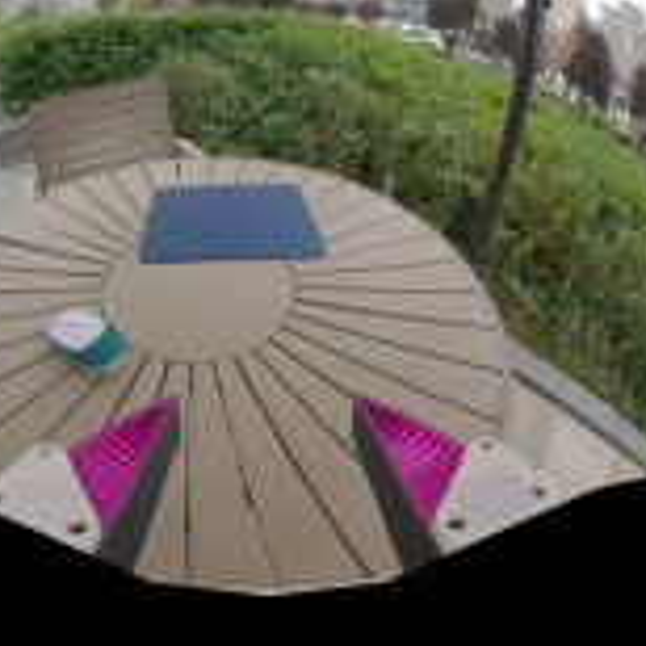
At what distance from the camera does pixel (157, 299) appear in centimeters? 38.8cm or so.
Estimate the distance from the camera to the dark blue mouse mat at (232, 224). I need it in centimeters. Its depth is about 50.8cm.
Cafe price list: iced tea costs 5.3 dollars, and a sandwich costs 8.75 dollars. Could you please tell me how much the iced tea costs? The iced tea costs 5.3 dollars.
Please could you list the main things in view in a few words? Table, mat, mouse-like object, chair, bushes, pole, gripper
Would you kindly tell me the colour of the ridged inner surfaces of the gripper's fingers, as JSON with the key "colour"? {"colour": "magenta"}
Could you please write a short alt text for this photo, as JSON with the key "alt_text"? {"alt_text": "A gripper reaching over a round slatted outdoor table with a flat mat and a computer mouse-shaped object on it, beside leafy bushes."}
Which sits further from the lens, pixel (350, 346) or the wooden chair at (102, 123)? The wooden chair at (102, 123) is more distant.
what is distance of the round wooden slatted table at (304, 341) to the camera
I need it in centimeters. Approximately 38.6cm.
